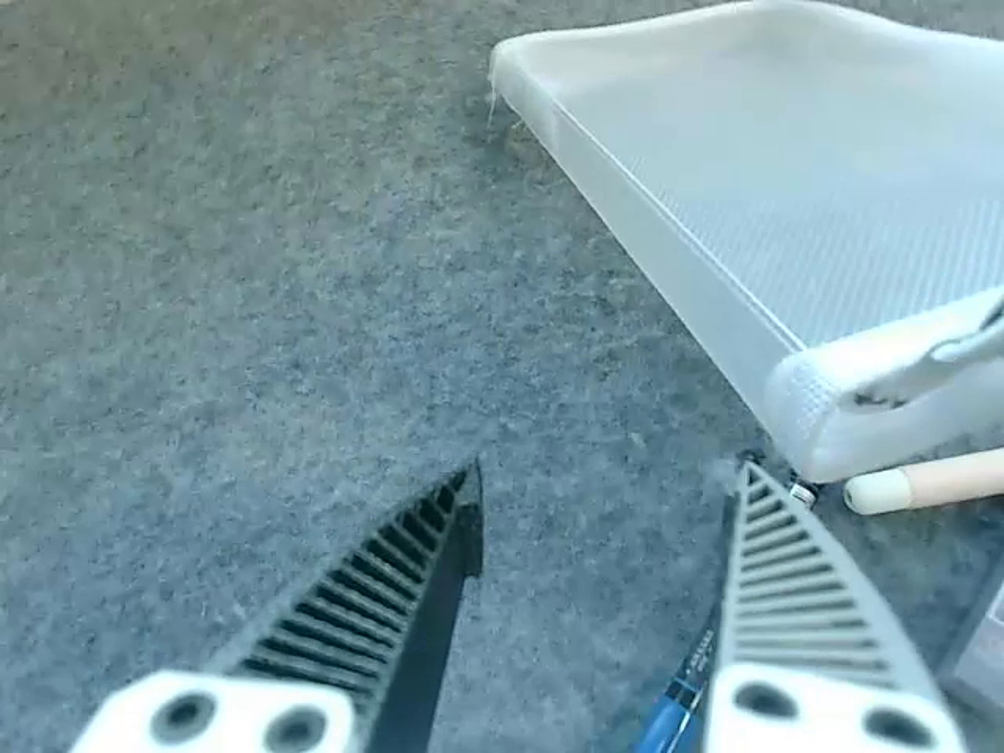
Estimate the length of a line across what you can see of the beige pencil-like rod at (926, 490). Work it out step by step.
Real size ≈ 1.2 cm
Endpoints: (922, 463), (929, 506)
Size in the image = √((929 − 922)² + (506 − 463)²) = 44 px
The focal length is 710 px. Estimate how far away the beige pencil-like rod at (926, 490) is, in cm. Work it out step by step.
Distance = focal length × real size ÷ size in the image = 710 × 1.2 ÷ 44 = 19.4 cm
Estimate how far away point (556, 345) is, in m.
0.25
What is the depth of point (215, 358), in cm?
26.7
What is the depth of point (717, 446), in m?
0.23
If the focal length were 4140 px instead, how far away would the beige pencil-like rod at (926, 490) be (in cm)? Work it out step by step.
Distance = focal length × real size ÷ size in the image = 4140 × 1.2 ÷ 44 = 112.9 cm
